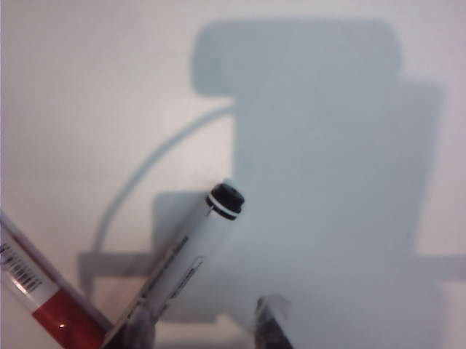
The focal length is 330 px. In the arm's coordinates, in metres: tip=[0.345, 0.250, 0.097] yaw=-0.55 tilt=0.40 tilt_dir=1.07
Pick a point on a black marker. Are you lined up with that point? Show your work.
Black marker: pixel (189, 265)
Going straight down, the gripper lands at: (221, 239)
Error right in the image ≈ -0.013 m
Error up in the image ≈ -0.010 m
Image right, in the arm's axes = (cos(yaw), sin(yaw)) = (cos(-0.55), sin(-0.55)) = (0.853, -0.523)
Image up, in the arm's axes = (-sin(yaw), cos(yaw)) = (0.523, 0.853)
Move = error right * image right + error up * image up = -0.013 * (0.853, -0.523) + (-0.010) * (0.523, 0.853) = (-0.016, -0.002) m
New position = tip + move = (0.345, 0.250) + (-0.016, -0.002) = (0.329, 0.248) m
Distance to move = sqrt((-0.016)^2 + (-0.002)^2) = 0.016 m
Lined up (within 0.02 m)? 0.016 < 0.02, so yes
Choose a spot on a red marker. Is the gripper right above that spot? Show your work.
Red marker: pixel (36, 291)
Going straight down, the gripper lands at: (221, 239)
Error right in the image ≈ -0.081 m
Error up in the image ≈ -0.024 m
Image right, in the arm's axes = (cos(yaw), sin(yaw)) = (cos(-0.55), sin(-0.55)) = (0.853, -0.523)
Image up, in the arm's axes = (-sin(yaw), cos(yaw)) = (0.523, 0.853)
Move = error right * image right + error up * image up = -0.081 * (0.853, -0.523) + (-0.024) * (0.523, 0.853) = (-0.082, 0.022) m
New position = tip + move = (0.345, 0.250) + (-0.082, 0.022) = (0.263, 0.272) m
Distance to move = sqrt((-0.082)^2 + 0.022^2) = 0.085 m
Lined up (within 0.02 m)? 0.085 >= 0.02, so no
